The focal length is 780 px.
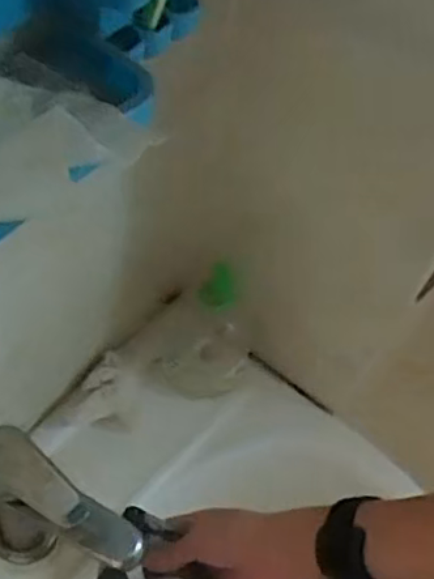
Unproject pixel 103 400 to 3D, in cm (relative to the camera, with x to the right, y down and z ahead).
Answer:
(-10.6, 10.4, 72.0)

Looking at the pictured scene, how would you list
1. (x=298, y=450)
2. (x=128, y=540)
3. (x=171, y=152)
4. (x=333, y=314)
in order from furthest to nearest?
(x=333, y=314) > (x=298, y=450) > (x=171, y=152) > (x=128, y=540)

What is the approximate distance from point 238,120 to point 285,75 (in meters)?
0.06

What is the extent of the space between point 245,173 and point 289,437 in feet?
0.85

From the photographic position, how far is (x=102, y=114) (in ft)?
1.13

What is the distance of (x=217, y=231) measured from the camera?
78.7 centimetres

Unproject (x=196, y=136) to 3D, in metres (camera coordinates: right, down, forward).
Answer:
(-0.018, -0.129, 0.675)

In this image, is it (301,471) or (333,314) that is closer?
(301,471)

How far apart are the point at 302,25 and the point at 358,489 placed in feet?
1.45

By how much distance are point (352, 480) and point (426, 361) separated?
23.1 cm

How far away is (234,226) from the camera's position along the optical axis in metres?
0.78

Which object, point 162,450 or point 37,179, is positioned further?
point 162,450

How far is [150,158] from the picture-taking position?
699mm

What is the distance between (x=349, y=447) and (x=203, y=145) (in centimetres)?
32.5

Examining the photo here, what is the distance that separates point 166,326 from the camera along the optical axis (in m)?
0.81

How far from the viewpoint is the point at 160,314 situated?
0.81 m

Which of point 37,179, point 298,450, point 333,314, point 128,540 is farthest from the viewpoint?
point 333,314

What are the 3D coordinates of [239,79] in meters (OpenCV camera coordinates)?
(0.017, -0.159, 0.612)

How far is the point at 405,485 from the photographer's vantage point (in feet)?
2.51

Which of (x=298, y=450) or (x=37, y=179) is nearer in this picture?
(x=37, y=179)

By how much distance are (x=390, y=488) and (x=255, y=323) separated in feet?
0.78

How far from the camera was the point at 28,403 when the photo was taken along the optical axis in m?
0.68

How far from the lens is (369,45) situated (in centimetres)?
58.5
